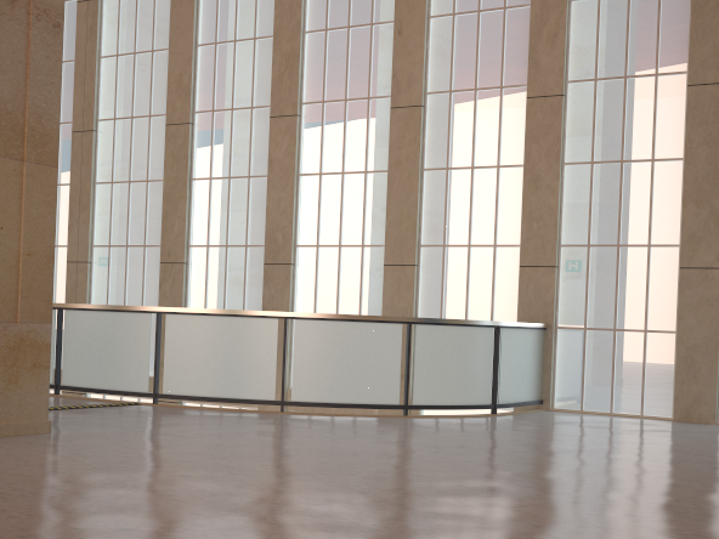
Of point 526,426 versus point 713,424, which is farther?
point 713,424

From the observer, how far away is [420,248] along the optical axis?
77.6 ft

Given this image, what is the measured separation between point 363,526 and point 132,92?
2179cm

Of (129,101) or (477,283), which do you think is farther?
(129,101)

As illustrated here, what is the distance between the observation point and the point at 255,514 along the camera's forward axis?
8.88 m

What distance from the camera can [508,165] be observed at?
22698 millimetres

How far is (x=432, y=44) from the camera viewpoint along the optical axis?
2386 cm

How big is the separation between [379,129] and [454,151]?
201 centimetres

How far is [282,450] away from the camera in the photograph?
1328cm

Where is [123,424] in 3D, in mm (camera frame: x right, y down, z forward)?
(-3465, 2276, 15744)

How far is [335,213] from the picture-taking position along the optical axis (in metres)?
24.9

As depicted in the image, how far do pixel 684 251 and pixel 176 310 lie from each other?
962 centimetres

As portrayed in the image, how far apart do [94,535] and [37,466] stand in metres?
3.65

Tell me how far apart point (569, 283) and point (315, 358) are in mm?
6068

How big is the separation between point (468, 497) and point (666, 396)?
11535 mm

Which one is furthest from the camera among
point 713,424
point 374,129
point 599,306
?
point 374,129

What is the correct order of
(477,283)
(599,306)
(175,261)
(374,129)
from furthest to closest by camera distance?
1. (175,261)
2. (374,129)
3. (477,283)
4. (599,306)

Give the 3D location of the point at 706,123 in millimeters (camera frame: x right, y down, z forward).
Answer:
(6591, -2774, 20475)

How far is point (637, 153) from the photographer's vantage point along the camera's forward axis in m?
21.3

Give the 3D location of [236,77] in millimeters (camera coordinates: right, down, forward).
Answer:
(-3013, -4700, 26704)

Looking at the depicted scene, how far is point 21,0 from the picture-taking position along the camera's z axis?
13.9m

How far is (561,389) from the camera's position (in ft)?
71.4
